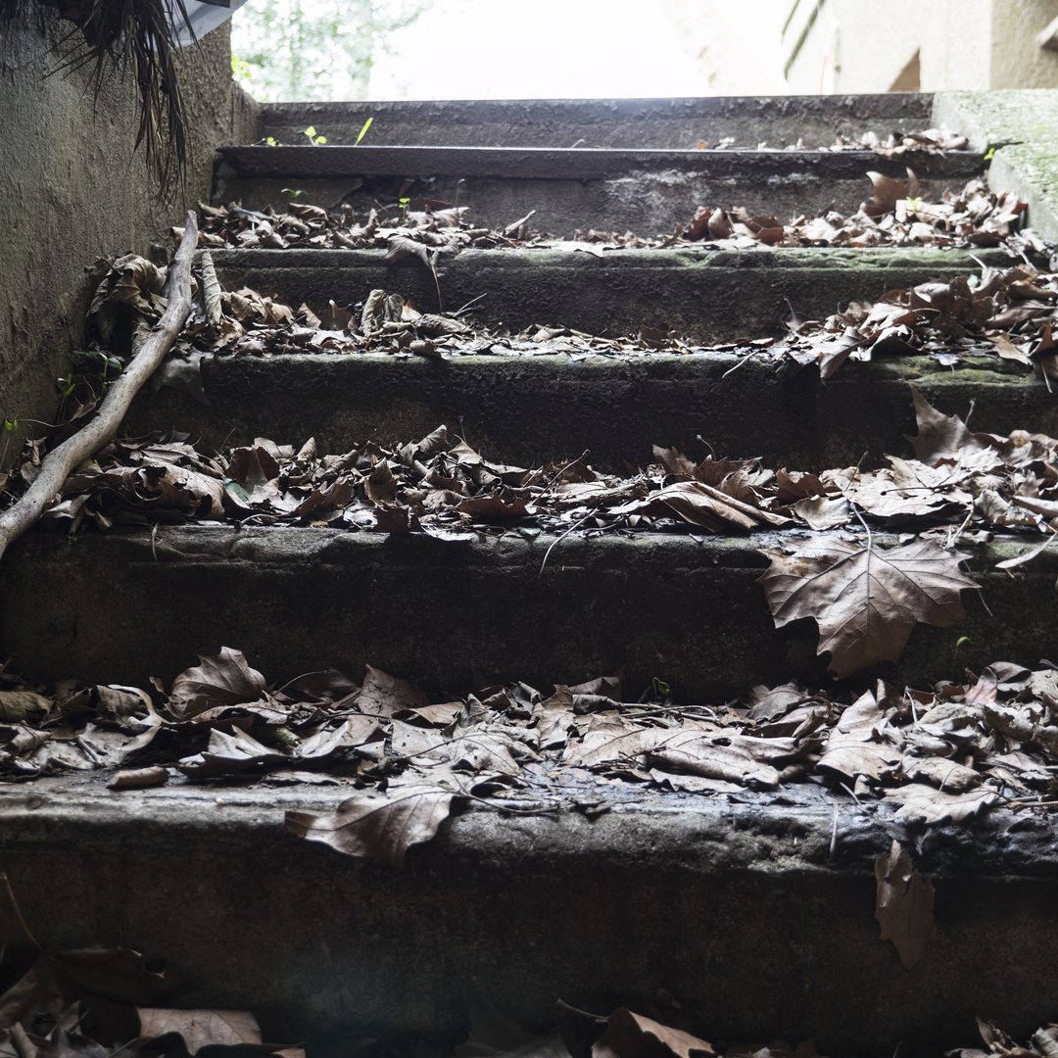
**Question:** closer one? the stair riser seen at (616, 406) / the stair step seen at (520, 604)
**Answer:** Going with the stair step.

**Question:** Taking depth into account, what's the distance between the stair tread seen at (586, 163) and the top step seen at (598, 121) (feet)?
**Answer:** Around 1.1 ft, point to point.

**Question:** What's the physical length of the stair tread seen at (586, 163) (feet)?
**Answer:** 4.1 ft end to end.

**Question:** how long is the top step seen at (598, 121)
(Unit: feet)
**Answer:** It comes to about 4.2 ft.

